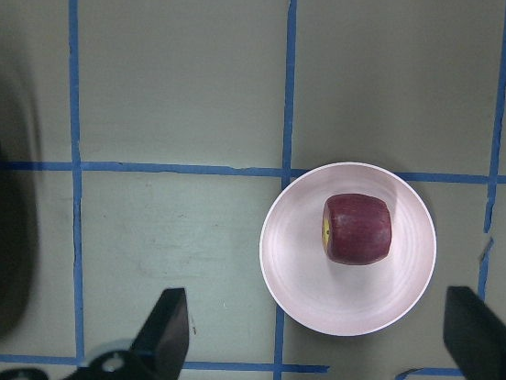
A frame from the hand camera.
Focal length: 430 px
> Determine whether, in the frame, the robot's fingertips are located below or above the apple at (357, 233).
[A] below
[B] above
[A] below
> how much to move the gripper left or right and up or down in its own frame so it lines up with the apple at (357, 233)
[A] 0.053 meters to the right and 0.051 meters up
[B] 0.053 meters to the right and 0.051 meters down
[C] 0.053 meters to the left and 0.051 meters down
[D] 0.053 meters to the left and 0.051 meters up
[B] 0.053 meters to the right and 0.051 meters down
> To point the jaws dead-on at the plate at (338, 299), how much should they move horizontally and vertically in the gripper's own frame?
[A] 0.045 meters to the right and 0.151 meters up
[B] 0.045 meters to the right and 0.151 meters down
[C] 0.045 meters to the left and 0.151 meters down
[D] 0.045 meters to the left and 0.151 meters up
[B] 0.045 meters to the right and 0.151 meters down
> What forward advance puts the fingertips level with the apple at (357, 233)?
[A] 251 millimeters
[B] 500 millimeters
[A] 251 millimeters
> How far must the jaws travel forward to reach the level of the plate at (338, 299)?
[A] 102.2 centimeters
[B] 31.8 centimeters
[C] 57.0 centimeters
[B] 31.8 centimeters
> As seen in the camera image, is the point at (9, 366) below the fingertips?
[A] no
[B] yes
[B] yes
